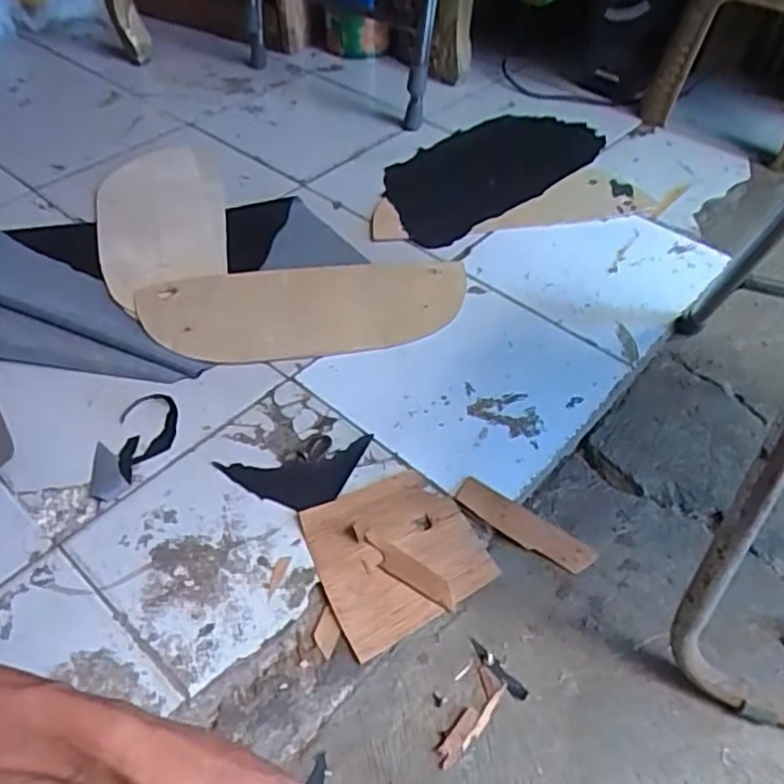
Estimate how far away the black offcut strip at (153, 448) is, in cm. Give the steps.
Endpoints: (117, 462), (177, 408)
True span: about 8.8 cm
Span in the image = sqrt((177 - 117)^2 + (462 - 408)^2) = 81 px
Focal length: about 650 px
Depth = focal length * true span / span in the image = 650 * 8.8 / 81 = 70.6 cm
